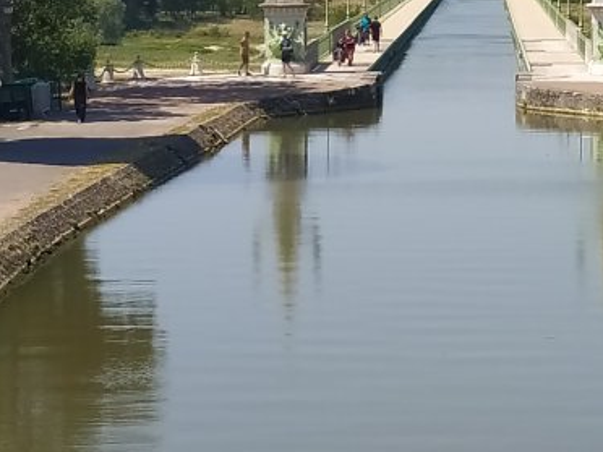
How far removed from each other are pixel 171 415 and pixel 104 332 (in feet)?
15.8

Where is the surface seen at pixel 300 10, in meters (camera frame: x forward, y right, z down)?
(66.96, -0.02, -6.40)

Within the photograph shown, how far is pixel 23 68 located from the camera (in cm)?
5907

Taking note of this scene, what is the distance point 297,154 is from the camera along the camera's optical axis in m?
48.1

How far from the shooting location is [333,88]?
6122 centimetres

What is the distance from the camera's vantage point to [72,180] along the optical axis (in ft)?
123

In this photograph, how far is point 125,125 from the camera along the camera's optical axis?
49151 mm

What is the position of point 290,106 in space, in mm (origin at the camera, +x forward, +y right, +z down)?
(58343, -270, -3102)

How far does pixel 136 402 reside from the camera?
22.1m

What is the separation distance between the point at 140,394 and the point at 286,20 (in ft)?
149

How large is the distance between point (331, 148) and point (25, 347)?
24.8 meters

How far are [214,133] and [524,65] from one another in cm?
2460

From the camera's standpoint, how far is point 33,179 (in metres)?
37.6

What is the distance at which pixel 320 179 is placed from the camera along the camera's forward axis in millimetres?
43064

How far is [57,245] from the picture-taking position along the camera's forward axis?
32.6 metres

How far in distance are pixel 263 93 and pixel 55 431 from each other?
39.1m

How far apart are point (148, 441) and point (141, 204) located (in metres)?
18.5

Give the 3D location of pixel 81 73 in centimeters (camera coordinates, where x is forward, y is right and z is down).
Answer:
(5513, -533, -371)
